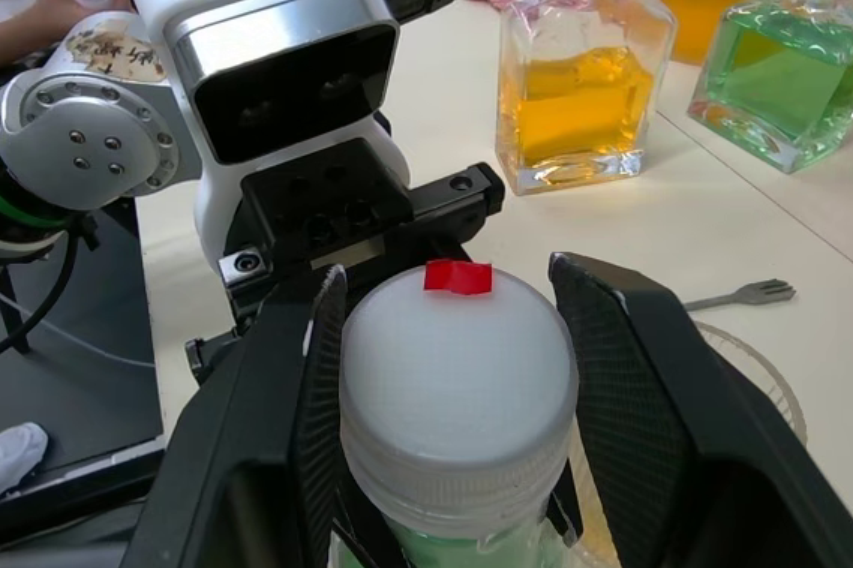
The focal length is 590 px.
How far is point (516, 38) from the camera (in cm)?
35.4
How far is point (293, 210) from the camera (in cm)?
13.6
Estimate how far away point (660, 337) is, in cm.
7.0
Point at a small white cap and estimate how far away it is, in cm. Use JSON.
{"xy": [460, 382], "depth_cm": 8.5}
